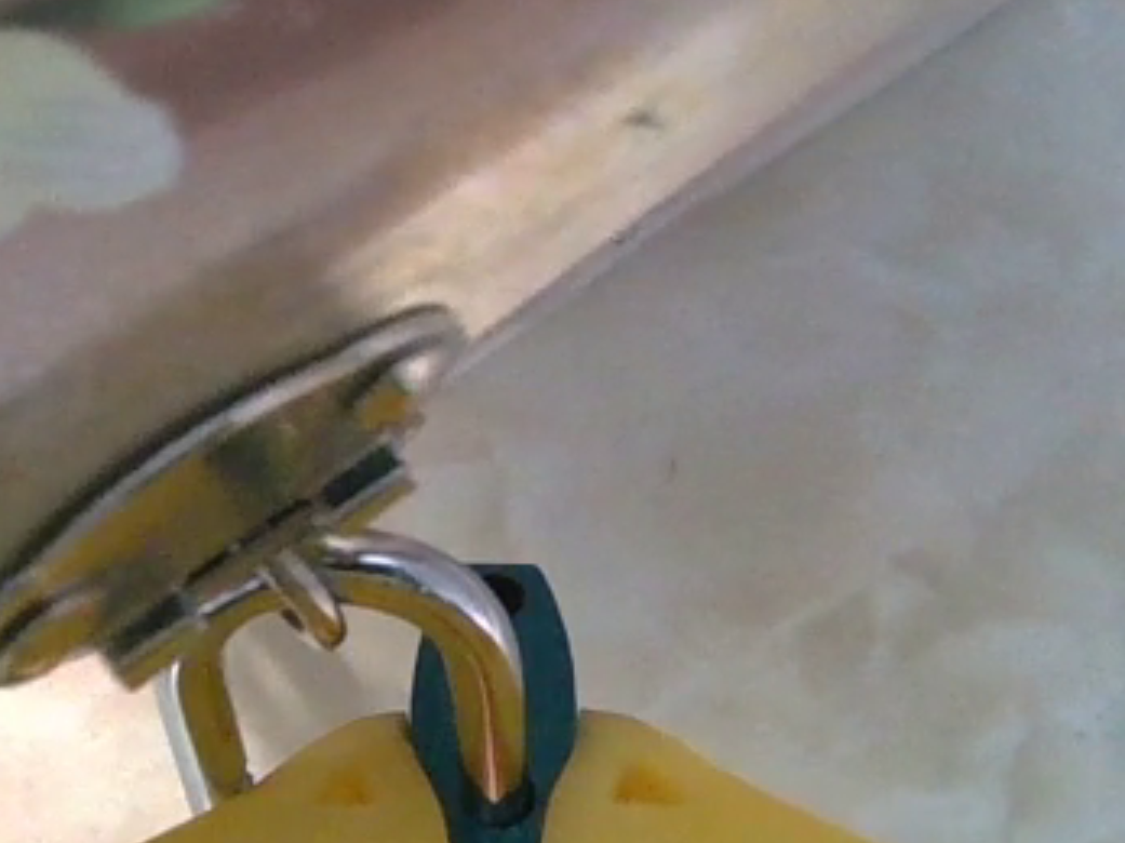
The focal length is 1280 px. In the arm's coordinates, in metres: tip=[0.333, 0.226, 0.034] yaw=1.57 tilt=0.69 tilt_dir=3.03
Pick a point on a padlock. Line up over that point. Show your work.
Padlock: at (536, 669)
Going straight down, the gripper lands at: (438, 763)
Gap right in the picture ≈ 0.004 m
Gap up in the picture ≈ 0.010 m
Picture right, in the arm's axes = (cos(yaw), sin(yaw)) = (cos(1.57), sin(1.57)) = (0.001, 1.000)
Picture up, in the arm's axes = (-sin(yaw), cos(yaw)) = (-1.000, 0.001)
Move = gap right × picture right + gap up × picture up = 0.004 × (0.001, 1.000) + 0.010 × (-1.000, 0.001) = (-0.010, 0.004) m
Goal = tip + move = (0.333, 0.226) + (-0.010, 0.004) = (0.323, 0.230) m
Length of the move = √((-0.010)² + 0.004²) = 0.011 m
Already lined up (within 0.02 m)? 0.011 < 0.02, so yes
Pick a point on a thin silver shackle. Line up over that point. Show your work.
Thin silver shackle: at (452, 630)
Going straight down, the gripper lands at: (438, 763)
Gap right in the picture ≈ -0.002 m
Gap up in the picture ≈ 0.012 m
Picture right, in the arm's axes = (cos(yaw), sin(yaw)) = (cos(1.57), sin(1.57)) = (0.001, 1.000)
Picture up, in the arm's axes = (-sin(yaw), cos(yaw)) = (-1.000, 0.001)
Move = gap right × picture right + gap up × picture up = -0.002 × (0.001, 1.000) + 0.012 × (-1.000, 0.001) = (-0.012, -0.002) m
Goal = tip + move = (0.333, 0.226) + (-0.012, -0.002) = (0.321, 0.224) m
Length of the move = √((-0.012)² + (-0.002)²) = 0.012 m
Already lined up (within 0.02 m)? 0.012 < 0.02, so yes
